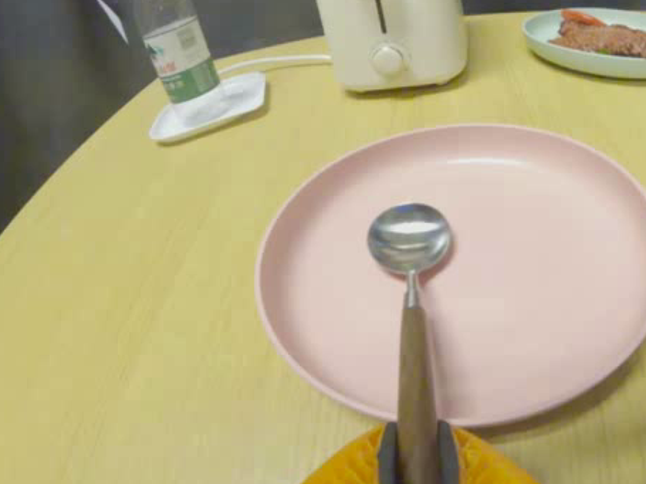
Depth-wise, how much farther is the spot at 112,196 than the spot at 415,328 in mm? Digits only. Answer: 249
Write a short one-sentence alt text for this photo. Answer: A gripper holds a wooden-handled spoon over a pink plate on a round-edged table.
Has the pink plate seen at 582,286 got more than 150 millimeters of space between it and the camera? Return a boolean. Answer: true
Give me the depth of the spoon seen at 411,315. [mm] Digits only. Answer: 188
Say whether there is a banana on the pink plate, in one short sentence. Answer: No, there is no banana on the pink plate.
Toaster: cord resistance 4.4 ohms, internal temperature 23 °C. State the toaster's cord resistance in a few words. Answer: 4.4 ohms
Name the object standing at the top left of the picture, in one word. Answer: Bottle
